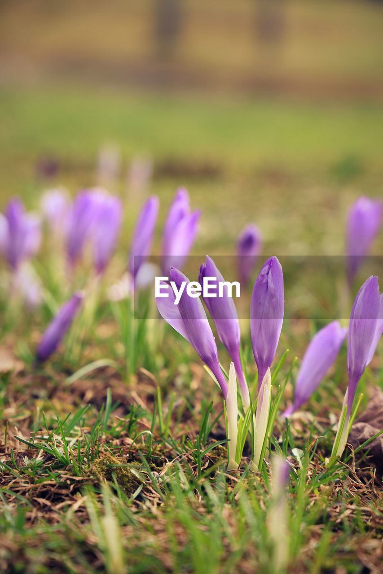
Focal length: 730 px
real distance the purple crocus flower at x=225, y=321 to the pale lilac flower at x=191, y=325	2.1 cm.
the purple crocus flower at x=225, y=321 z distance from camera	38.2 cm.
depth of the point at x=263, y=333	37.8 cm.
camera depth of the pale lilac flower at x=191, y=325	37.2 cm.
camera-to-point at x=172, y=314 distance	37.4 cm.
